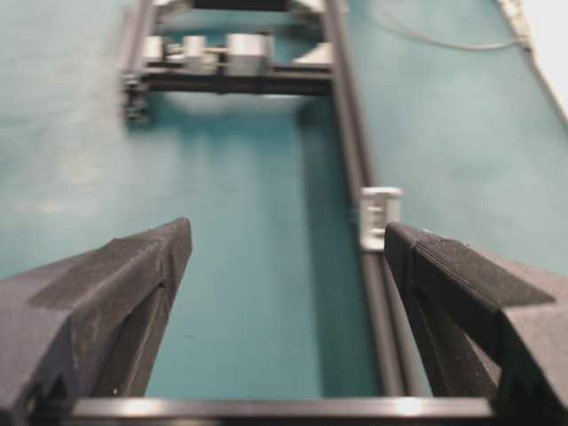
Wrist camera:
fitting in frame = Yep.
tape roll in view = Nope.
